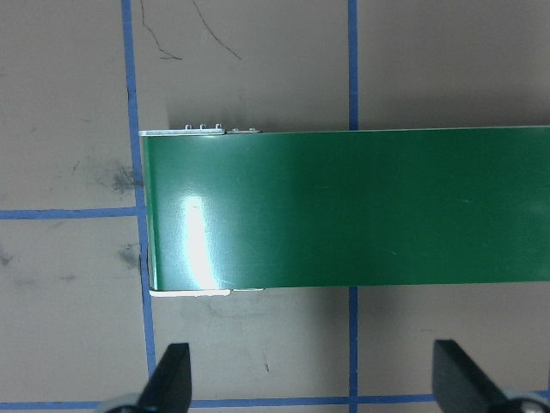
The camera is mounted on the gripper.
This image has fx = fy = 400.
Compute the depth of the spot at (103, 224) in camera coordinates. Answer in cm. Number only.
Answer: 45.5
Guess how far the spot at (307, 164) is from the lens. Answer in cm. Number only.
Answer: 38.2
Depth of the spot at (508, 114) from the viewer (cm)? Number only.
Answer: 43.8
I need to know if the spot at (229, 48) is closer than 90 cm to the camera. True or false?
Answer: True.
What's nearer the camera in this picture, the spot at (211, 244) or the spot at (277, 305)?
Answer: spot at (211, 244)
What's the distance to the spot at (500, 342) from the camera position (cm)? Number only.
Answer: 47.2
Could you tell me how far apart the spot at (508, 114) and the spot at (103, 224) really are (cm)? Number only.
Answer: 47.0
